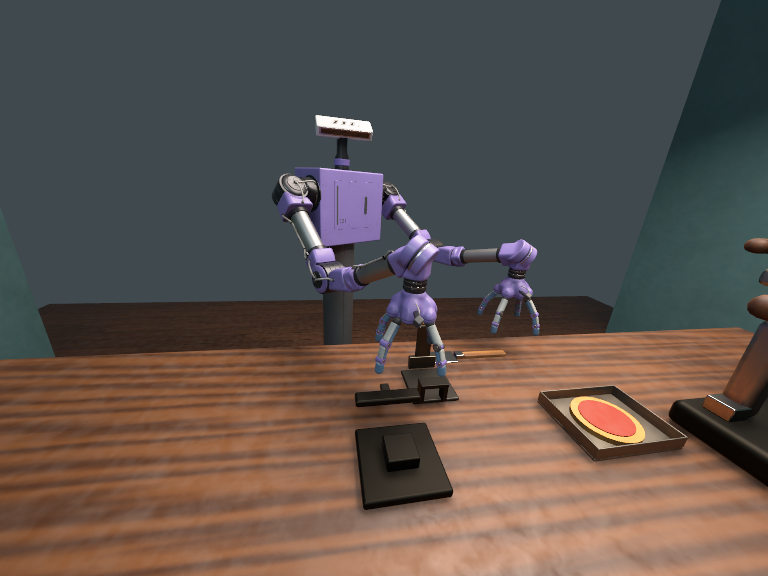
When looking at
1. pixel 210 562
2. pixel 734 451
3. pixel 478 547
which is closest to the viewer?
pixel 210 562

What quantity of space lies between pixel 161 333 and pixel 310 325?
1.294 meters

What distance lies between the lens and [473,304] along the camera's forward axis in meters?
3.706

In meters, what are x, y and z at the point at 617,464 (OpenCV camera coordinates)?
(0.539, 0.408, 0.672)

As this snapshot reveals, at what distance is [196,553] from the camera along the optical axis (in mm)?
469

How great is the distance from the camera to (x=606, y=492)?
0.606 m

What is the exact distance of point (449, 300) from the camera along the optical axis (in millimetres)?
3790

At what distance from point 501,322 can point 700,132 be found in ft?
7.271

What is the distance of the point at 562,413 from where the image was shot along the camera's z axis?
0.763 meters

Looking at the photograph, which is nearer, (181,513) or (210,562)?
(210,562)

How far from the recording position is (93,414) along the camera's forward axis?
0.721 metres

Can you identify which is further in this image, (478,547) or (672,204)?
(672,204)

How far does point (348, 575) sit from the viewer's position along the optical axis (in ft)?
1.489

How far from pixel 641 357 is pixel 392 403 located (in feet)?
3.480

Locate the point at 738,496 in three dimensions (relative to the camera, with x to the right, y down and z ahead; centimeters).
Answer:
(74.9, 44.1, 61.5)

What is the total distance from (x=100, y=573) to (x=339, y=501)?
0.363 m

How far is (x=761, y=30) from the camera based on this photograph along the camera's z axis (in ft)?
6.476

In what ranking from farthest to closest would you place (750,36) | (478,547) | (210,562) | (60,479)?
1. (750,36)
2. (60,479)
3. (478,547)
4. (210,562)

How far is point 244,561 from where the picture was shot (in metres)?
0.463

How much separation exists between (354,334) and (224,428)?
2094 mm

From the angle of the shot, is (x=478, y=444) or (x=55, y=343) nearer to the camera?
(x=478, y=444)

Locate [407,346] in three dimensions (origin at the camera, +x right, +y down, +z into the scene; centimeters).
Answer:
(9.0, 22.4, 111.3)

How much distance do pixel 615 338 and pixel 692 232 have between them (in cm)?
194.8
